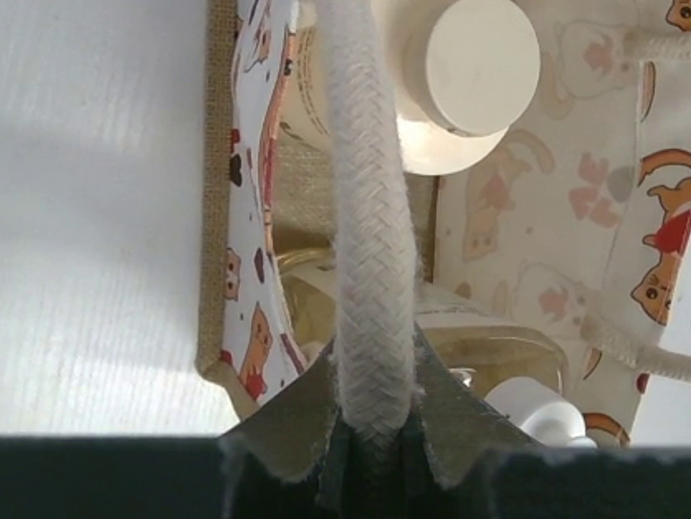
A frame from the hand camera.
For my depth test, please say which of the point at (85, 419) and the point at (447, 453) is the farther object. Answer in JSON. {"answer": "point at (85, 419)"}
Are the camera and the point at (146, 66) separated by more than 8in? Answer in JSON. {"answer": true}
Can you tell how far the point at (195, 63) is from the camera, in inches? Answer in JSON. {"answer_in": 11.6}
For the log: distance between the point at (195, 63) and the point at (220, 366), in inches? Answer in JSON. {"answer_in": 5.6}
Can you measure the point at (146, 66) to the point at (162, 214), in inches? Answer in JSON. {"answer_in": 2.6}
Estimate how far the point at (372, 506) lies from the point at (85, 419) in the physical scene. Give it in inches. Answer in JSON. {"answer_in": 10.0}
